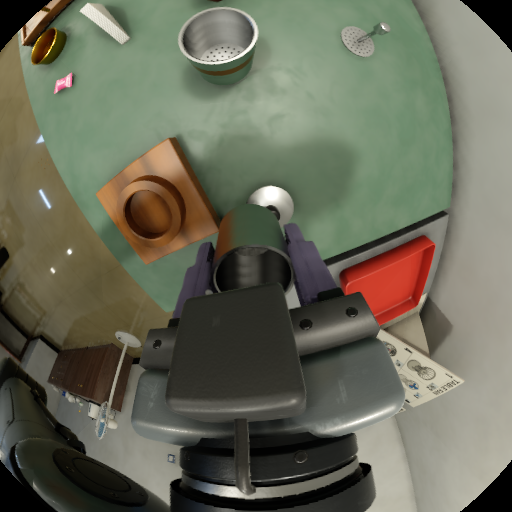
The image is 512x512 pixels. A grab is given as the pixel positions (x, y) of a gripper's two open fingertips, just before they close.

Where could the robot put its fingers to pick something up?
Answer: [[175, 61], [267, 41]]

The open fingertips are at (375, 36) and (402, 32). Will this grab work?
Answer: No

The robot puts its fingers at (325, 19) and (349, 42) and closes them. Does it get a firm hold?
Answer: No

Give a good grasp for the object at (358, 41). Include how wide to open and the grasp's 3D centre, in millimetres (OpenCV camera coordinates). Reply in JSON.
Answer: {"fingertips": [[360, 22], [380, 46]], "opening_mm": 35, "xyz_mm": [122, -236, 84]}

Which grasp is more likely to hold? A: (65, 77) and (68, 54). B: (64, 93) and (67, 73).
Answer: B

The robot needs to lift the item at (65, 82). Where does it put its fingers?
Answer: [[63, 96], [66, 71]]

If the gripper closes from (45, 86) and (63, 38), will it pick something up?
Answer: No

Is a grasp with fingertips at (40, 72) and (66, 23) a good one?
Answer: Yes

